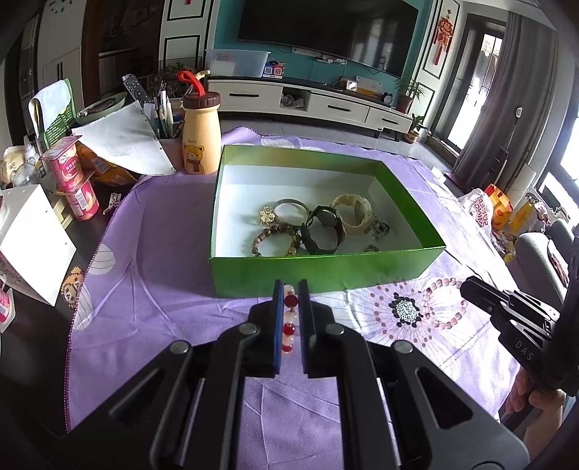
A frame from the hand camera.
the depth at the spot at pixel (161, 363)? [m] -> The spot at pixel (161, 363) sits about 0.055 metres away.
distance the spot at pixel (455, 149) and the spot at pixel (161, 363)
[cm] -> Looks like 337.1 centimetres.
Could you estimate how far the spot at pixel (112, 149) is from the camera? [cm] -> 25.9 centimetres, roughly.
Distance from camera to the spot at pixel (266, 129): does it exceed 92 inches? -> no
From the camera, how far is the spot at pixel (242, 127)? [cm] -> Looks like 49.1 centimetres.
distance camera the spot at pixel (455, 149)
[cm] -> Somewhere near 225.2 centimetres.
